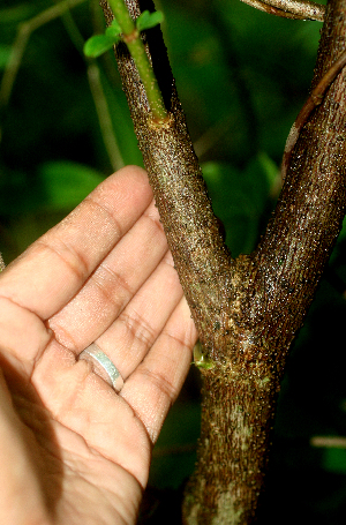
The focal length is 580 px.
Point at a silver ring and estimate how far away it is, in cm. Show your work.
Position in the image: (103, 366)
Endpoints: (87, 347), (121, 388)
Span in the image = √((121 − 87)² + (388 − 347)²) = 53 px
True span ≈ 2.0 cm
Distance from the camera = focal length × true span ÷ span in the image = 580 × 2.0 ÷ 53 = 21.9 cm
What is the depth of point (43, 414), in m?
0.194
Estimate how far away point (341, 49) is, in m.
0.155
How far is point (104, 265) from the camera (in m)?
0.221
